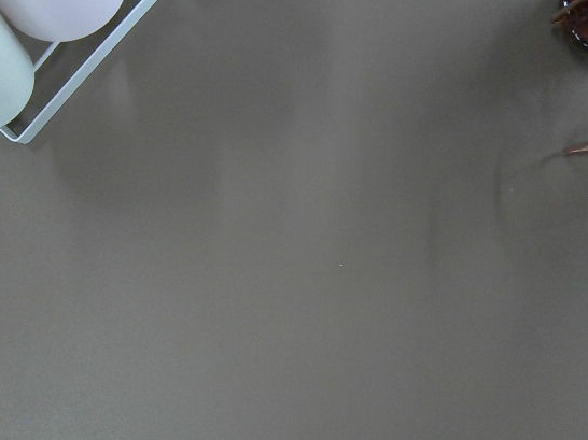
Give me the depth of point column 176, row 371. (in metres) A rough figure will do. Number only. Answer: 0.37
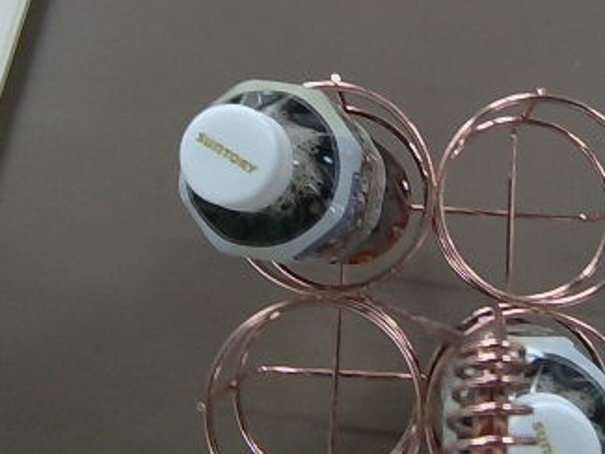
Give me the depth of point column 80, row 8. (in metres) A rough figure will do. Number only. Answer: 0.56
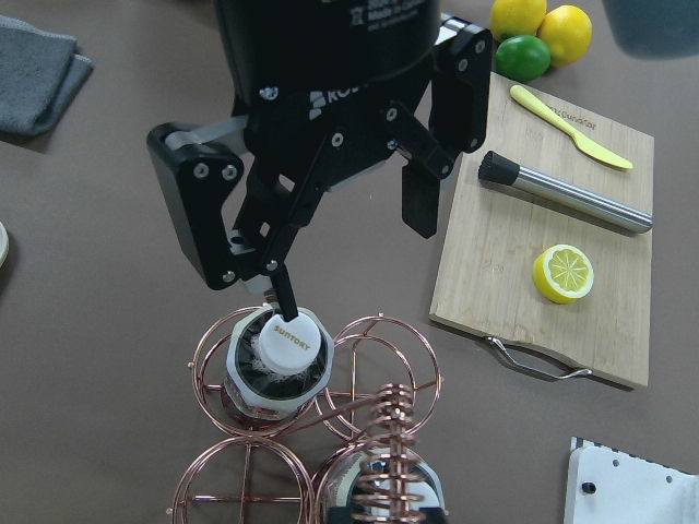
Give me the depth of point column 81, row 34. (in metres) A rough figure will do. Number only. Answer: 0.53
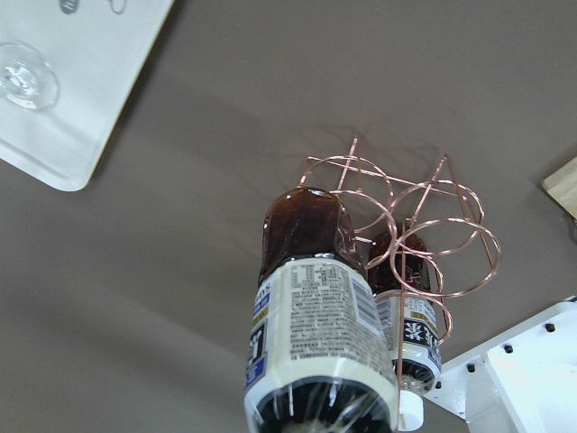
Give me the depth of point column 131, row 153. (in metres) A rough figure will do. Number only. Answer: 0.45
